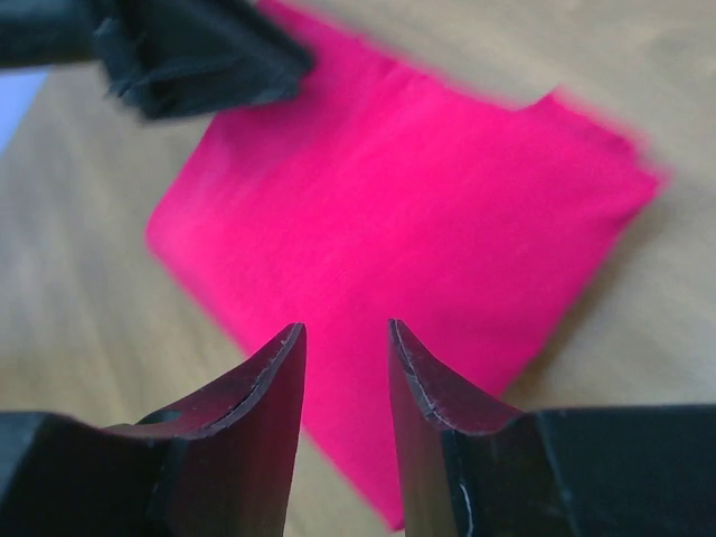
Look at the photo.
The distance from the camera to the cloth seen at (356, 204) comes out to 24.6 cm.
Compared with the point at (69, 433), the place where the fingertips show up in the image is higher.
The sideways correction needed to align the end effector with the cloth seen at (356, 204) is 0.3 cm right.
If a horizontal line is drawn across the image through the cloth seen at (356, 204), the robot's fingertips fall below it.
